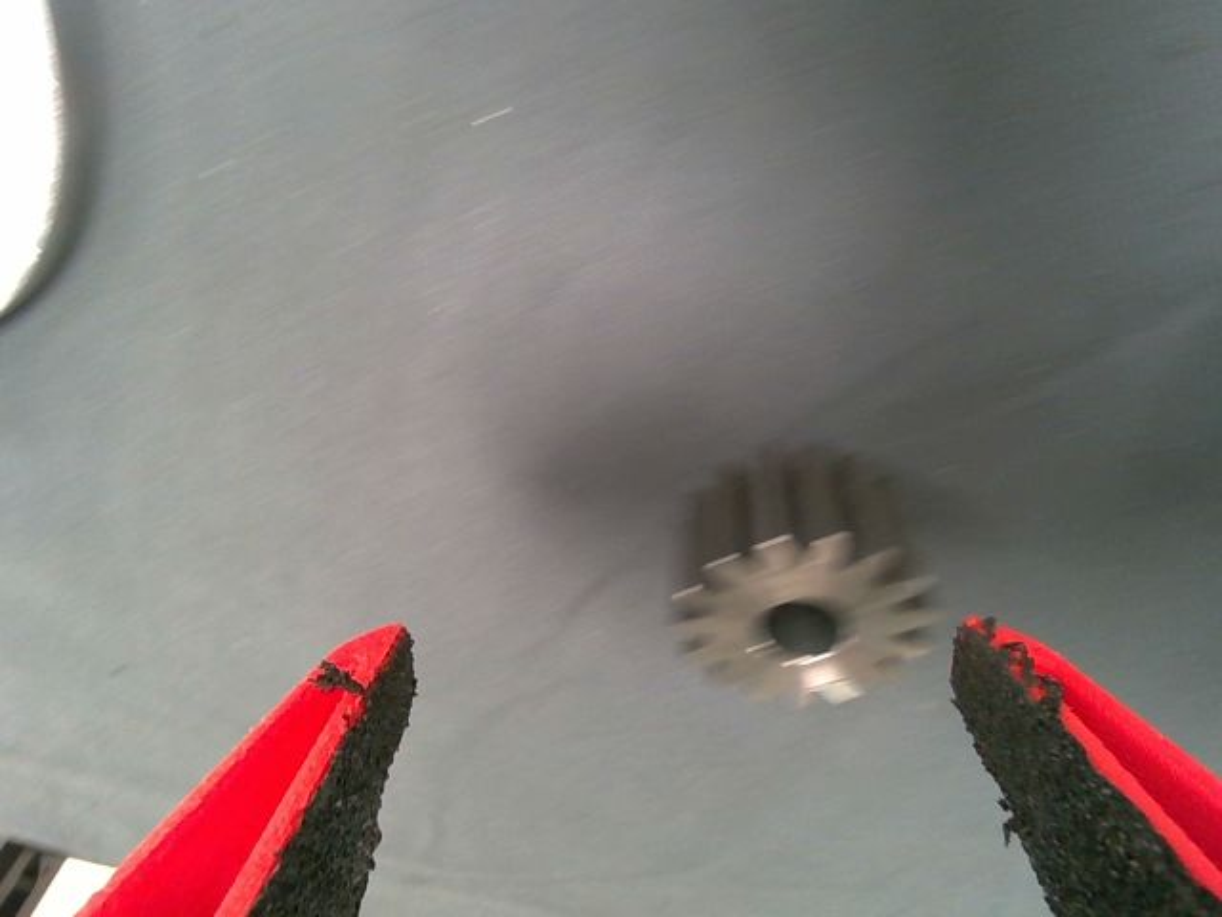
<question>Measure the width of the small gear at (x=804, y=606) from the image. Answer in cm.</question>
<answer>4.2</answer>
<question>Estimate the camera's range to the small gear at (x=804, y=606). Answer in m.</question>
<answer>0.125</answer>
